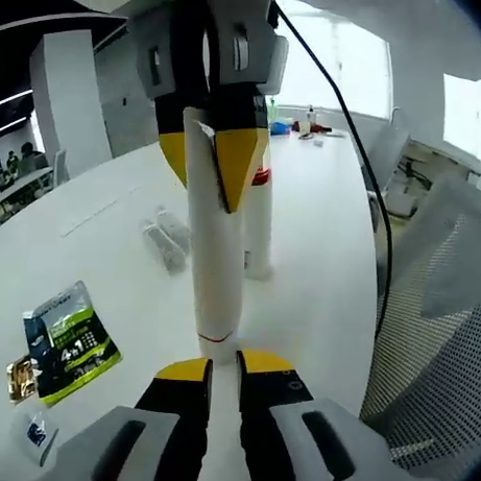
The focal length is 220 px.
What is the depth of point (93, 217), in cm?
46.6
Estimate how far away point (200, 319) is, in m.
0.154
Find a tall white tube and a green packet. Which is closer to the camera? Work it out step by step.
Tall white tube: at (215, 229), depth ~ 12.3 cm
Green packet: at (71, 349), depth ~ 19.6 cm
Comparison: 12.3 < 19.6
Closer: tall white tube
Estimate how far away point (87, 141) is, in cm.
236.8
